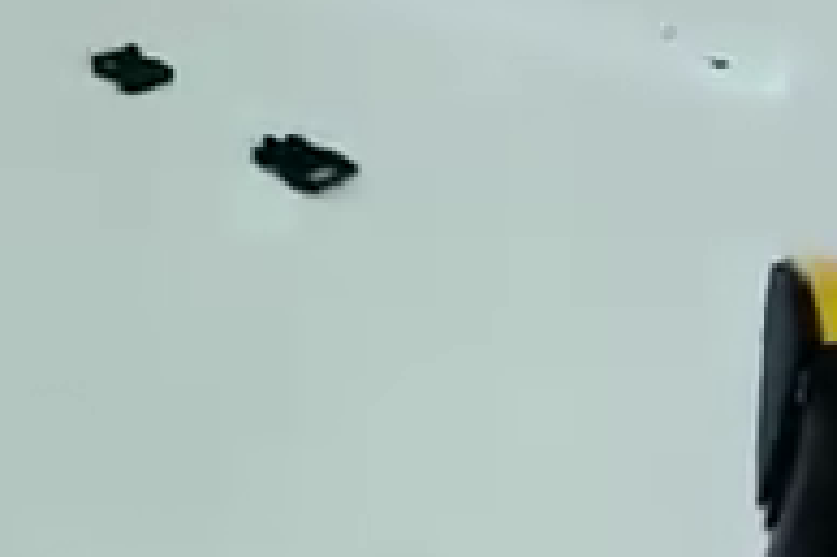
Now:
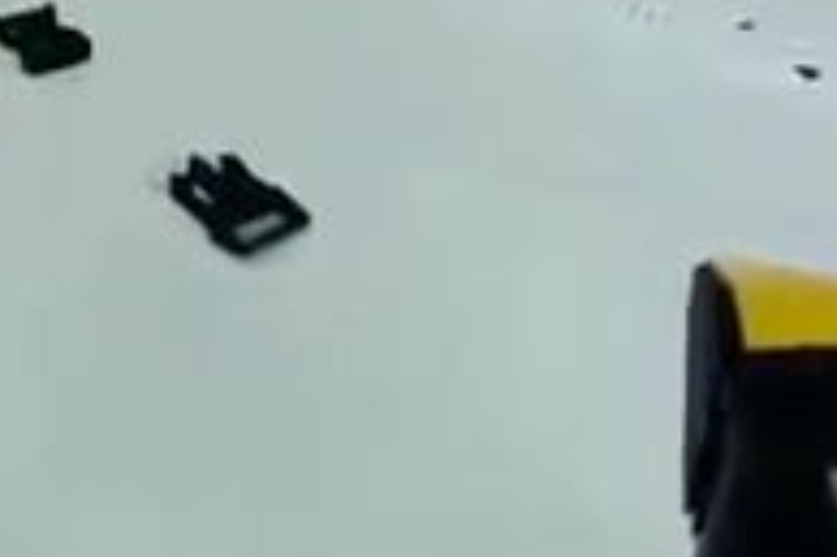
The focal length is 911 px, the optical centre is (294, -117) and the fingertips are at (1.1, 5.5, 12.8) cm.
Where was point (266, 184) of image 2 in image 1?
[333, 153]
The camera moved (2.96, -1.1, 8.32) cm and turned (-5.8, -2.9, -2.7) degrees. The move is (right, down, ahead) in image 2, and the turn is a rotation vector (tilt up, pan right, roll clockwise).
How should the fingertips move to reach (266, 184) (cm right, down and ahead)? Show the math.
Match in image 1: (333, 153)
Lens distortion: small
Corrected for the turn = (333, 153) rotated by (5.8, 2.9, 2.7) degrees = (367, 59)
Disparity in y = 59 − 184 = -125 px
Pixels from centre = 59 − (-117) = 176 px
Depth = (focal length × move down − pixels from centre × move ahead) / disparity = (911 × (-1.1) − 176 × 8.32) / (-125) = (-1002.1 − 1464.32) / (-125) = -2466.42 / (-125) = 19.7 cm
Right of the camera ≈ -0.6 cm
Down from the camera ≈ 6.8 cm
Offset = (right, down, depth) − fingertips = (-0.6, 6.8, 19.7) − (1.1, 5.5, 12.8) = (-1.7, 1.3, 6.9) cm
Would the fingertips close on that exact spot? no
